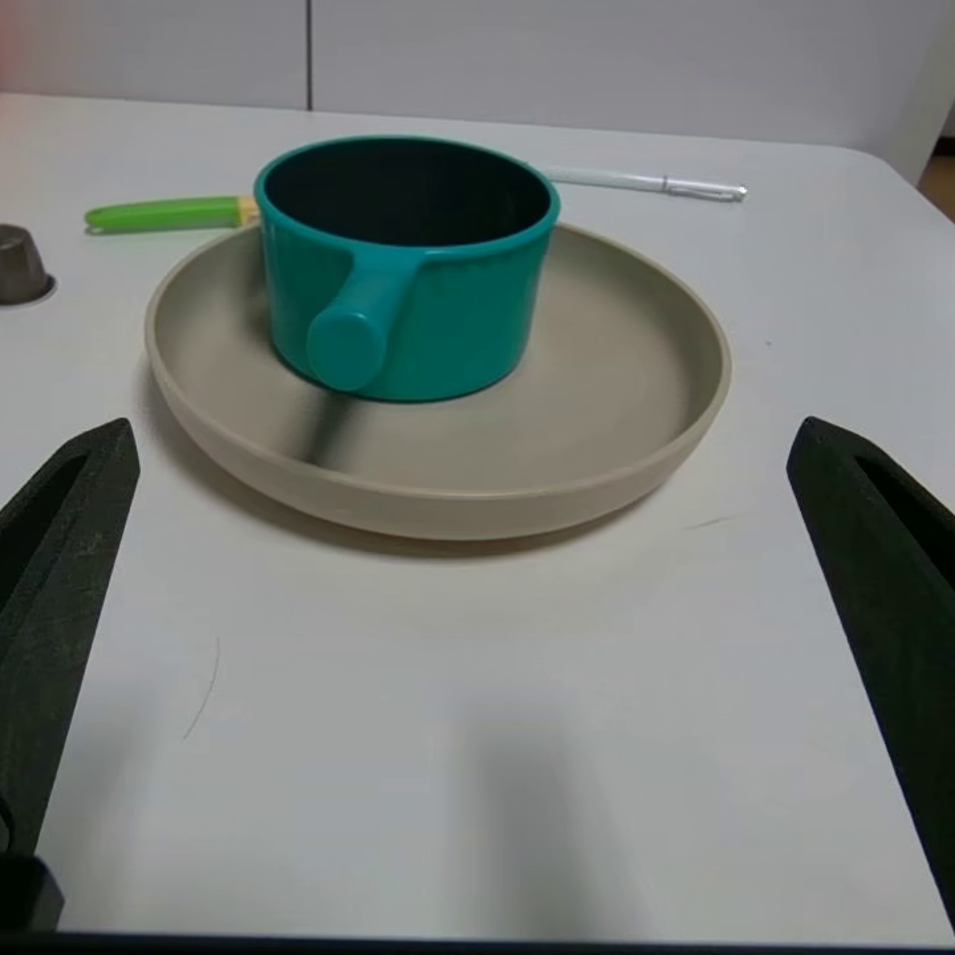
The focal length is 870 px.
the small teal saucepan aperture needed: 9.7 cm.
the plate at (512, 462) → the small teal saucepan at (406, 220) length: 14.3 cm.
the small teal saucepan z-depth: 38.5 cm.
